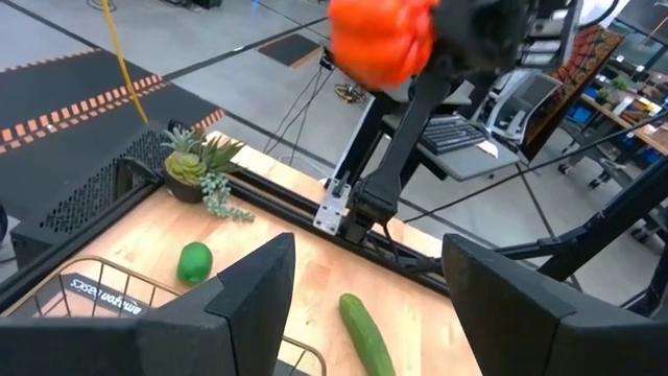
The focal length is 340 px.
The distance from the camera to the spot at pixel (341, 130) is 3.06 meters.
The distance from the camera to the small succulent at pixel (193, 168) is 0.57 meters.
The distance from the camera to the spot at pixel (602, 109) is 4.45 meters.
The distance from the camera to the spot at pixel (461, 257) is 0.09 meters.
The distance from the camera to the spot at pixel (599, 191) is 4.92 meters.
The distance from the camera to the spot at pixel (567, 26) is 0.23 meters.
